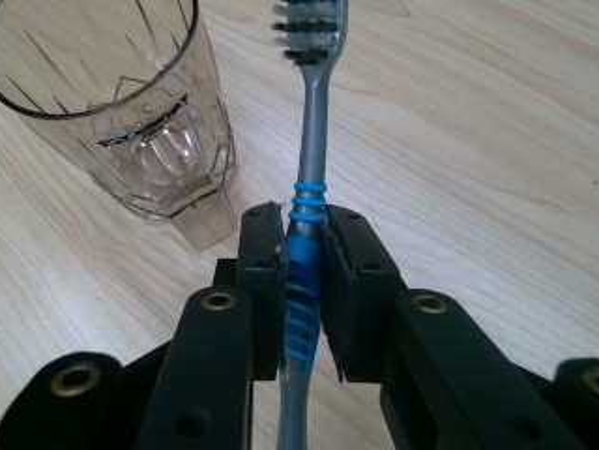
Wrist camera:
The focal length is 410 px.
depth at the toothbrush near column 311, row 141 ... 3.8 inches
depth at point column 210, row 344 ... 2.4 inches
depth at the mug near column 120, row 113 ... 4.8 inches
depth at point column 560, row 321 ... 7.6 inches
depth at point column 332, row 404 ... 7.2 inches
